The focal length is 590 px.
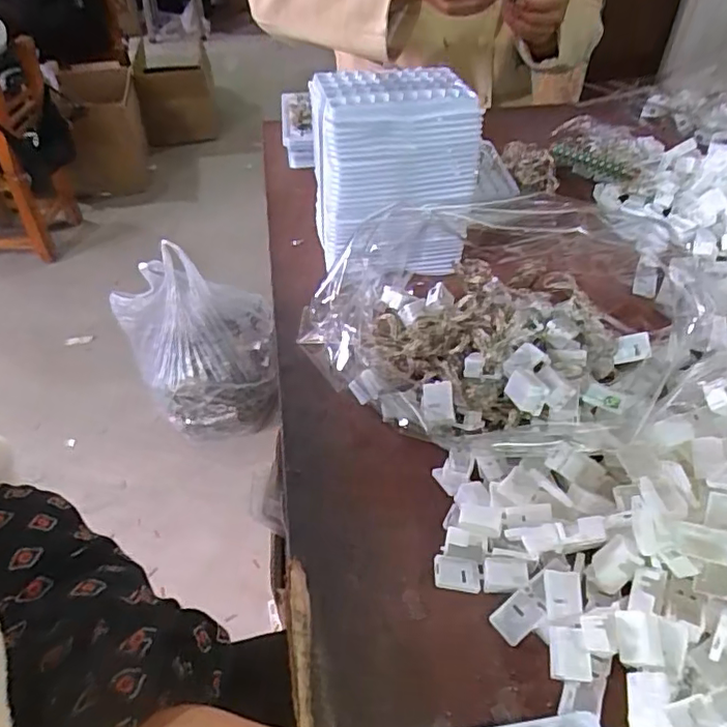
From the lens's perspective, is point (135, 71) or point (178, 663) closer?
point (178, 663)

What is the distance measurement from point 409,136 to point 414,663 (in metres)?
0.382

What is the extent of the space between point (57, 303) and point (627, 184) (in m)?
1.602

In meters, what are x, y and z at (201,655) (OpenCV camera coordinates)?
(-0.068, 0.121, 0.246)

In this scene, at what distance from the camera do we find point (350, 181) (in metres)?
0.489

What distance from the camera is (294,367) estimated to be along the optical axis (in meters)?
0.484

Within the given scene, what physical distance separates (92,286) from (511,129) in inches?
55.41

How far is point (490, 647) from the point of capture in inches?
12.97

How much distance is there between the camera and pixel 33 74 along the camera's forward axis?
1660 millimetres

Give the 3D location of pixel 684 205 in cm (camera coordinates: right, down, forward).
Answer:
(34.8, -17.1, 64.0)

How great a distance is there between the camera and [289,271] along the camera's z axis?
0.551m

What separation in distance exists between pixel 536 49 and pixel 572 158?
0.341 metres

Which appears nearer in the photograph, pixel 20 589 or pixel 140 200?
pixel 20 589

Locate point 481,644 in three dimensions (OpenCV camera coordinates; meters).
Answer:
(0.066, 0.158, 0.331)

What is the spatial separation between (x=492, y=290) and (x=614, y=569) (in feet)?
0.727

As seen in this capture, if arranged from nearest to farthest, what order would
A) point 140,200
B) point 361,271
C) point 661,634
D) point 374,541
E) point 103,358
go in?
1. point 661,634
2. point 374,541
3. point 361,271
4. point 103,358
5. point 140,200

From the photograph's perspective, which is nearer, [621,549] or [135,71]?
[621,549]

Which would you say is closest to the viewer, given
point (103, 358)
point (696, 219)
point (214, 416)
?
point (696, 219)

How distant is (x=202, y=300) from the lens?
4.128 ft

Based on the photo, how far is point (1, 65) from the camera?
4.856 ft

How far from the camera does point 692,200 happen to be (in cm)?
63.7

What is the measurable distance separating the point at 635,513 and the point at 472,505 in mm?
92

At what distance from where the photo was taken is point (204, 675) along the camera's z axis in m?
0.244
